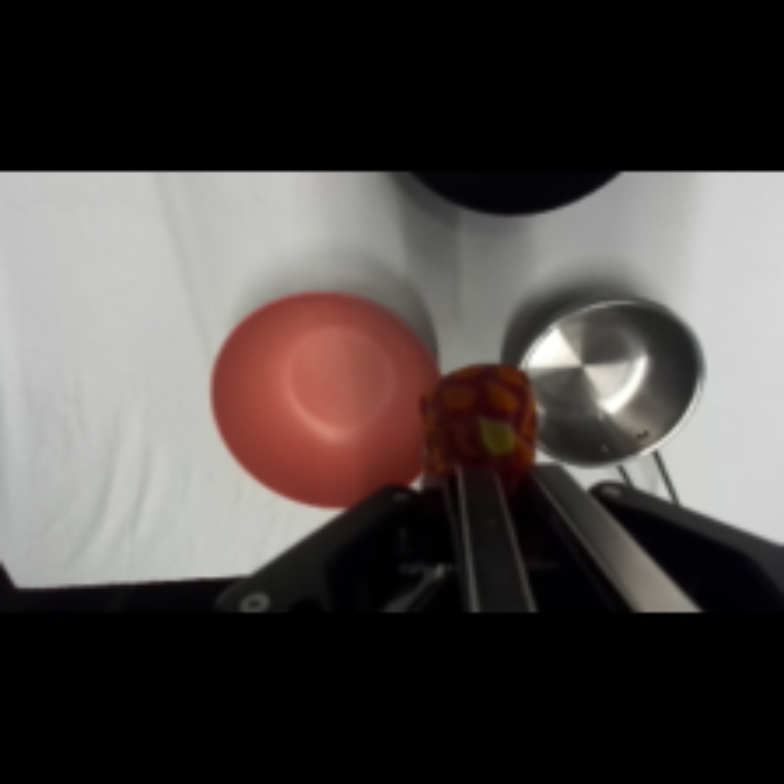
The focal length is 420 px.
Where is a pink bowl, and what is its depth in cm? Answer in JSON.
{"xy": [316, 397], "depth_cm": 36.5}
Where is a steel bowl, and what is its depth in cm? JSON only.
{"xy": [614, 383], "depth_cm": 34.6}
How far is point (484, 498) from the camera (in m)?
0.099
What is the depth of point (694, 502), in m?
0.389
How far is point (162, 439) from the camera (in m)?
0.393
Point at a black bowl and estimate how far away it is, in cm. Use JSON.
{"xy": [484, 190], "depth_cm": 27.1}
